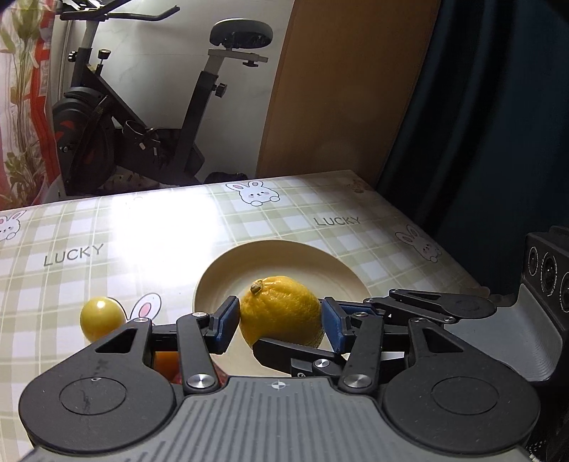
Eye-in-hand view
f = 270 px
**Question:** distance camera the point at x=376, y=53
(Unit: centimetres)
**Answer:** Maybe 44.3 cm.

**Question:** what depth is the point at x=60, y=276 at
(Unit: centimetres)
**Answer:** It's about 23.7 cm away.

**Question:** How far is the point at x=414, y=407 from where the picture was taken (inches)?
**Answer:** Around 1.8 in.

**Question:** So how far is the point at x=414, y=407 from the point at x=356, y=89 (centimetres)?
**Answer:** I'd say 60.5 cm.

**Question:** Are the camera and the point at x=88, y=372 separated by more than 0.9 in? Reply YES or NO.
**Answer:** YES

